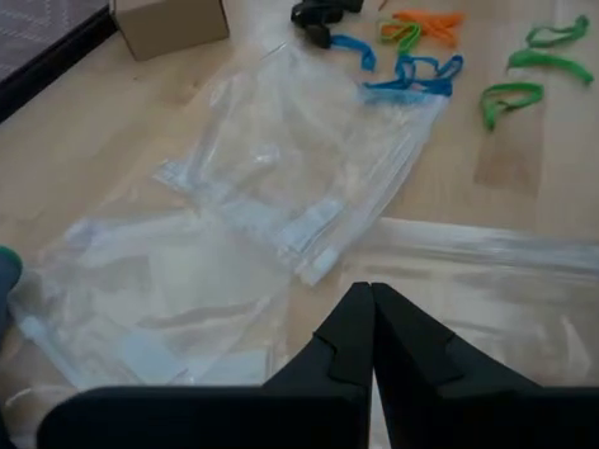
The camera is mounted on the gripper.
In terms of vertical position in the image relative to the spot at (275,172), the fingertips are further down.
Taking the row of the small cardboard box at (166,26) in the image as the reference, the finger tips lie below it.
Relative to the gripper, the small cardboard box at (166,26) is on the left.
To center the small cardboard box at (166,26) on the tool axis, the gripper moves 7.1 in left and 4.4 in up.
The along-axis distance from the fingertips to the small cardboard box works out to 14.3 in.
